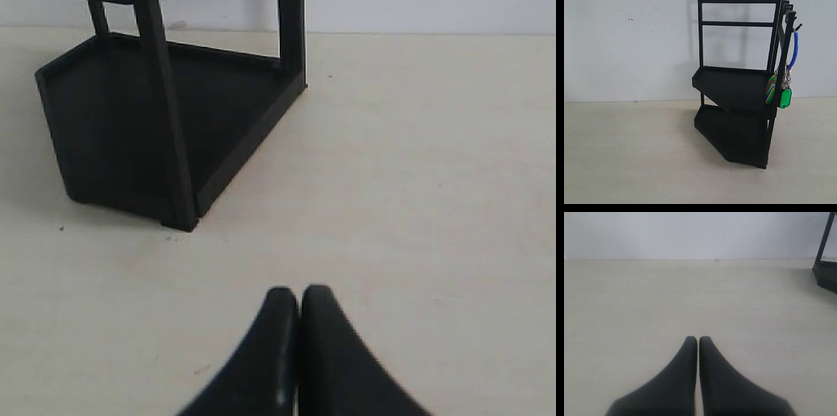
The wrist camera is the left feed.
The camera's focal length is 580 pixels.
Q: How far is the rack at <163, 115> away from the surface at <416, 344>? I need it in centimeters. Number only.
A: 19.8
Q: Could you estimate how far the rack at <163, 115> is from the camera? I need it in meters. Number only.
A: 0.352
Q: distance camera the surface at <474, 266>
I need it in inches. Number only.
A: 14.3
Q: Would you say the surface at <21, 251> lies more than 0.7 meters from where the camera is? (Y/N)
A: N
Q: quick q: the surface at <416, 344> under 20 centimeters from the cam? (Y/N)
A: N
